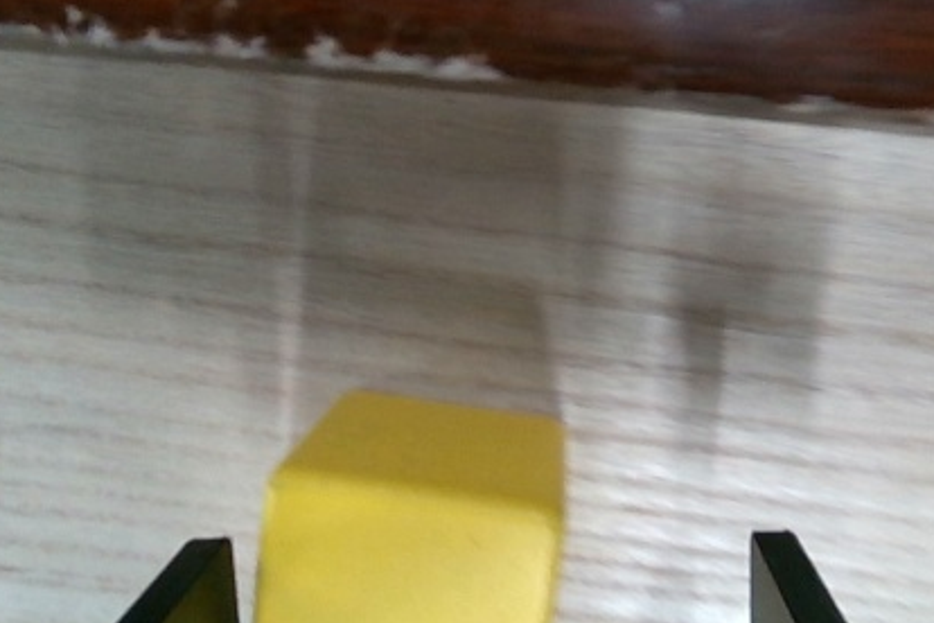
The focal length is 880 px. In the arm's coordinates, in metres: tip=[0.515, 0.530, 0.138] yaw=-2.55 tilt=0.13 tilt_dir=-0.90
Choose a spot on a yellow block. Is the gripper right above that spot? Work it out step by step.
Yellow block: at (418, 578)
Going straight down, the gripper lands at: (493, 549)
Error right in the picture ≈ -0.010 m
Error up in the picture ≈ 0.004 m
Picture right, in the arm's axes = (cos(yaw), sin(yaw)) = (cos(-2.55), sin(-2.55)) = (-0.830, -0.558)
Picture up, in the arm's axes = (-sin(yaw), cos(yaw)) = (0.558, -0.830)
Move = error right * picture right + error up * picture up = -0.010 * (-0.830, -0.558) + 0.004 * (0.558, -0.830) = (0.011, 0.002) m
New position = tip + move = (0.515, 0.530) + (0.011, 0.002) = (0.526, 0.532) m
Length of the move = sqrt(0.011^2 + 0.002^2) = 0.011 m
Lined up (within 0.02 m)? 0.011 < 0.02, so yes
